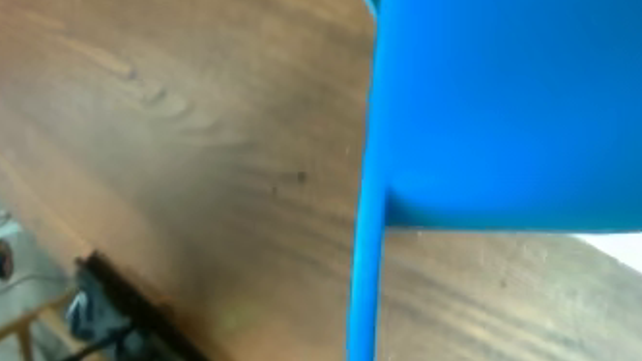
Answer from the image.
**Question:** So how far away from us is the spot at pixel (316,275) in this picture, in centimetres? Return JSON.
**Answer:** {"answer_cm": 39.4}

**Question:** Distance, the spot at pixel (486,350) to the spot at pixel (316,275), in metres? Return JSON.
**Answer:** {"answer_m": 0.121}

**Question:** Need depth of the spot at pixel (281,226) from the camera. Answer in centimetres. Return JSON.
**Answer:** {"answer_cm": 40.7}

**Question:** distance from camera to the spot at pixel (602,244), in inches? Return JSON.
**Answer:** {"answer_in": 9.7}

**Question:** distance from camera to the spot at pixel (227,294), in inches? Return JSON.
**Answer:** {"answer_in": 18.6}

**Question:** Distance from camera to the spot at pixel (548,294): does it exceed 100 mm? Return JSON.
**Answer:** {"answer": true}

